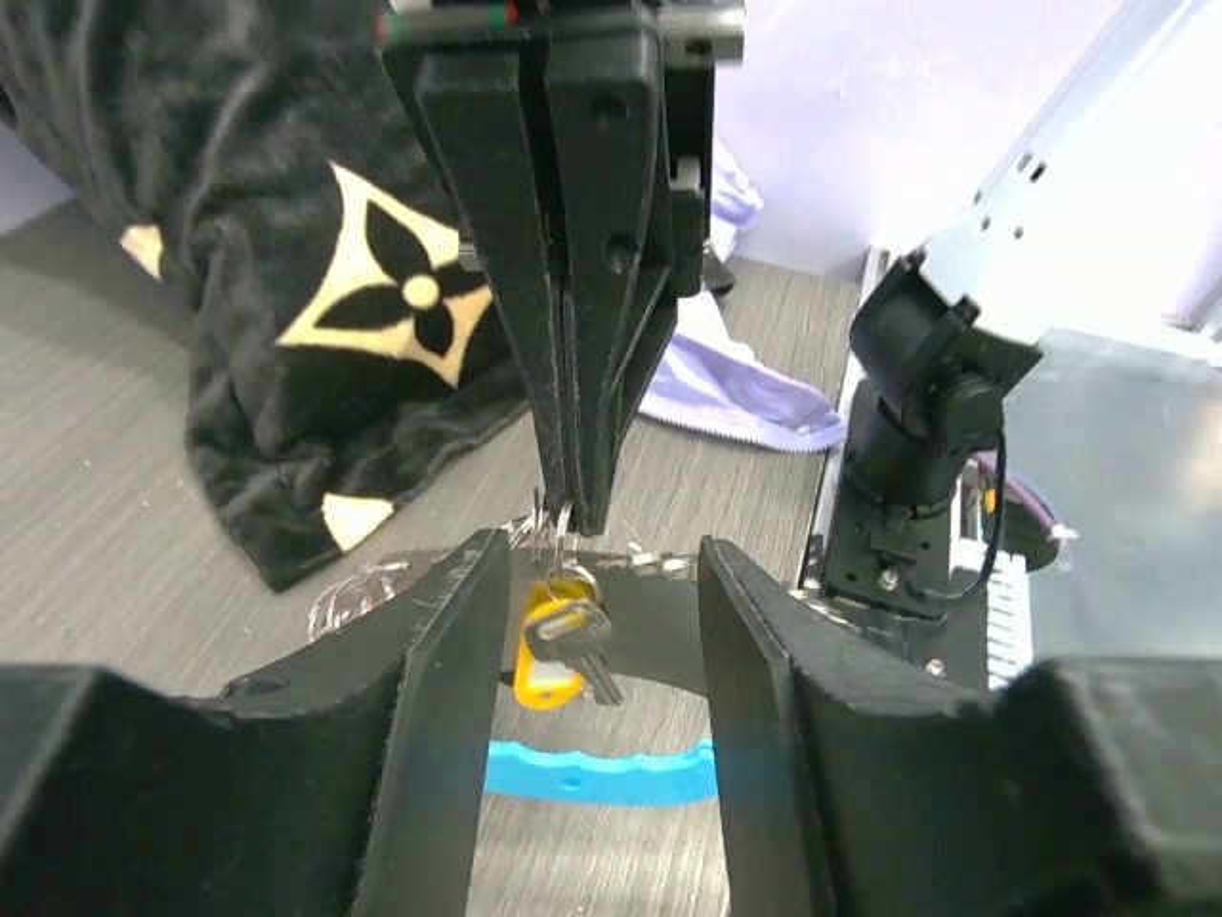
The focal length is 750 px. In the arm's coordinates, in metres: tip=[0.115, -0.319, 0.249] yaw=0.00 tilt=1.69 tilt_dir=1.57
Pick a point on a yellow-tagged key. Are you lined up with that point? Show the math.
Yellow-tagged key: at (545, 686)
Where the gripper would land if lowered straight down: (575, 908)
Error right in the picture ~ -0.012 m
Error up in the picture ~ 0.011 m
Picture right, in the arm's axes = (cos(yaw), sin(yaw)) = (cos(0.00), sin(0.00)) = (1.000, 0.000)
Picture up, in the arm's axes = (-sin(yaw), cos(yaw)) = (0.000, 1.000)
Move = error right * picture right + error up * picture up = -0.012 * (1.000, 0.000) + 0.011 * (0.000, 1.000) = (-0.012, 0.011) m
New position = tip + move = (0.115, -0.319) + (-0.012, 0.011) = (0.103, -0.308) m
Length of the move = sqrt((-0.012)**2 + 0.011**2) = 0.016 m
Lined up (within 0.02 m)? 0.016 < 0.02, so yes
